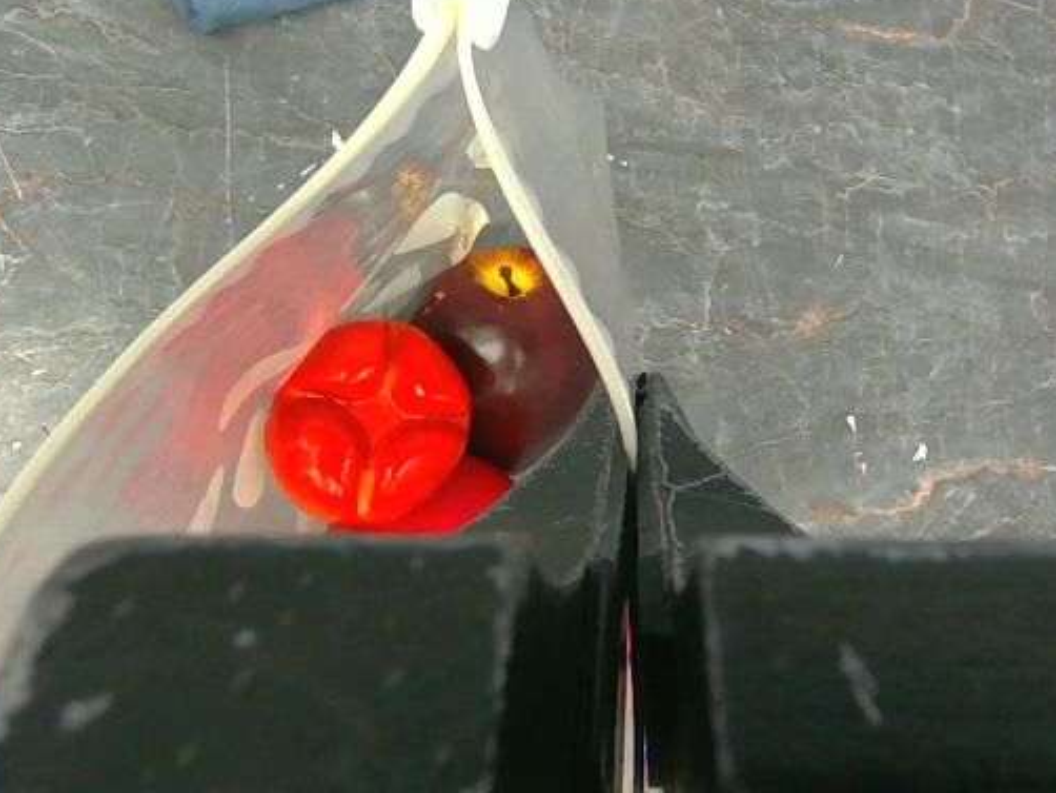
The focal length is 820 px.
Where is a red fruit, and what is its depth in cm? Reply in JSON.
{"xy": [371, 415], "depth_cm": 15.5}
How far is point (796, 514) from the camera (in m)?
0.409
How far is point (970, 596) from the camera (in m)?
0.033
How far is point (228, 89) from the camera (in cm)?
33.6
